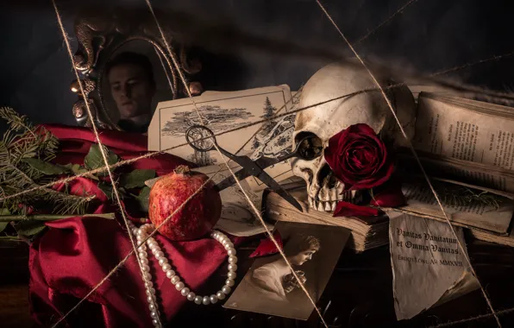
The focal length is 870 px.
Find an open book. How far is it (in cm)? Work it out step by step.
Position in the image: (312, 216)
Edge pixels: (263, 197), (388, 239)
Apparent span = √((388 − 263)² + (239 − 197)²) = 132 px
True span ≈ 14.4 cm
Distance from the camera = focal length × true span / apparent span = 870 × 14.4 / 132 = 94.9 cm
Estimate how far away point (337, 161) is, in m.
0.92
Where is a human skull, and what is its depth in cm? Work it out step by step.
Position in the image: (343, 119)
Edge pixels: (309, 202), (376, 76)
Apparent span = √((376 − 309)² + (202 − 76)²) = 143 px
True span ≈ 15.7 cm
Distance from the camera = focal length × true span / apparent span = 870 × 15.7 / 143 = 95.5 cm
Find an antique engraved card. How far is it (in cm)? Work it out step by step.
Position in the image: (229, 127)
Edge pixels: (150, 125), (291, 129)
Apparent span = √((291 − 150)² + (129 − 125)²) = 141 px
True span ≈ 19.7 cm
Distance from the camera = focal length × true span / apparent span = 870 × 19.7 / 141 = 121.6 cm
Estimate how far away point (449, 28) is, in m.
1.26
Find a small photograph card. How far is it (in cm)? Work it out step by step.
Position in the image: (279, 277)
Edge pixels: (242, 310), (341, 227)
Apparent span = √((341 − 242)² + (310 − 227)²) = 129 px
True span ≈ 13.1 cm
Distance from the camera = focal length × true span / apparent span = 870 × 13.1 / 129 = 88.3 cm
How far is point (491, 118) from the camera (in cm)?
96.3
